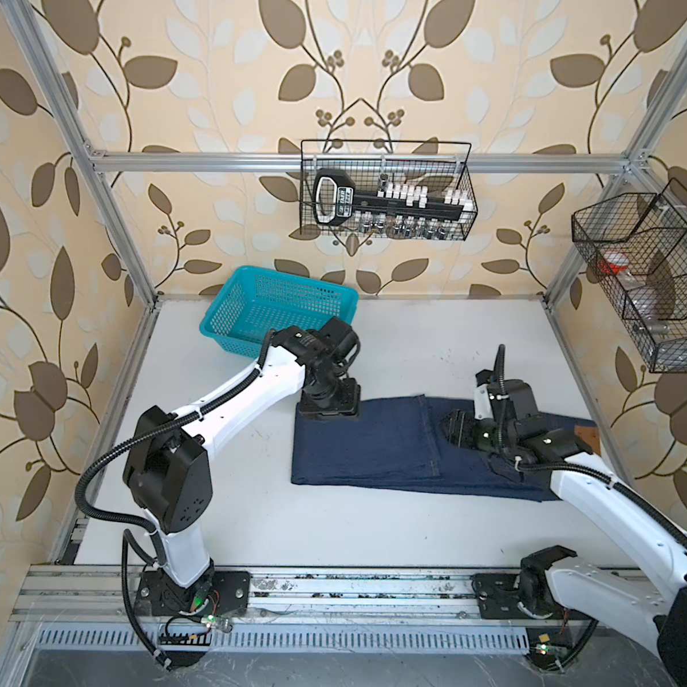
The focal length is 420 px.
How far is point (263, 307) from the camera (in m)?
1.212
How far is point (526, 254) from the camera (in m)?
1.149
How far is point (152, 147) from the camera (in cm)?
92.8
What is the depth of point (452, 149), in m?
0.912
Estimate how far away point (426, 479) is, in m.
0.875
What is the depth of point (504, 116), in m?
0.875
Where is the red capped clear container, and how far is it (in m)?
(615, 262), 0.825 m
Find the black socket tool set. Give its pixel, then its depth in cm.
(387, 208), 86.0 cm
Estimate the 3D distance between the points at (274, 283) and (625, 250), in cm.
81.9
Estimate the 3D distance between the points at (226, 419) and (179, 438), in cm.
5.9
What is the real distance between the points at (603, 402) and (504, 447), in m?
0.595
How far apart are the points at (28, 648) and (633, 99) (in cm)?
150.6
